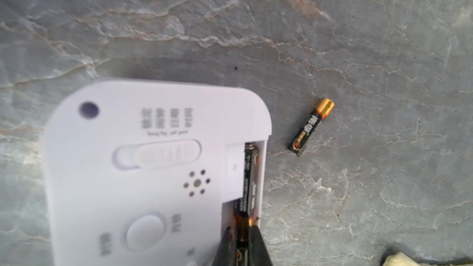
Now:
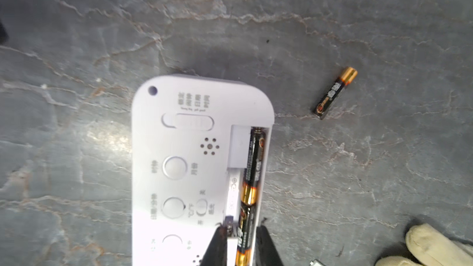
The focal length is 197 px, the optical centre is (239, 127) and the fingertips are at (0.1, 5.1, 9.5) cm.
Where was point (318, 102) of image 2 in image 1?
[294, 136]
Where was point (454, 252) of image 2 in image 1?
out of view
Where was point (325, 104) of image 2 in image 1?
[302, 140]
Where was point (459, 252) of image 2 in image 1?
out of view
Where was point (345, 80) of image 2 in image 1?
[321, 112]
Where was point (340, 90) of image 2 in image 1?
[317, 124]
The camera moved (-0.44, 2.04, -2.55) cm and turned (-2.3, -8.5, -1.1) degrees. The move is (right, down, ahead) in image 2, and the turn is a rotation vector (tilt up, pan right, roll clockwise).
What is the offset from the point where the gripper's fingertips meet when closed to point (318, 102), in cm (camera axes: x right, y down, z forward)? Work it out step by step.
Same point in image 1: (294, 136)
Lens distortion: small, but non-square pixels can throw off triangulation
Depth ≈ 16.1 cm
Right of the camera = (x − centre x) × depth / focal length = (318 − 239) × 16.1 / 197 = 6.5 cm
Down from the camera = (y − centre y) × depth / focal length = (102 − 127) × 16.1 / 197 = -2.0 cm
Offset = (right, down, depth) − fingertips = (6.5, -2.0, 16.1) − (0.1, 5.1, 9.5) = (6.4, -7.1, 6.6) cm
Would closing now pinch that exact spot? no
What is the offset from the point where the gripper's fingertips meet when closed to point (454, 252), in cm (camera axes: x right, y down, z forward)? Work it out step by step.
Same point in image 1: out of view, so can't triangulate
Depth ≈ 20.4 cm
Right of the camera ≈ 22.3 cm
Down from the camera ≈ 12.2 cm
Offset = (right, down, depth) − fingertips = (22.3, 12.2, 20.4) − (0.1, 5.1, 9.5) = (22.2, 7.1, 10.9) cm
Would closing now pinch that exact spot? no
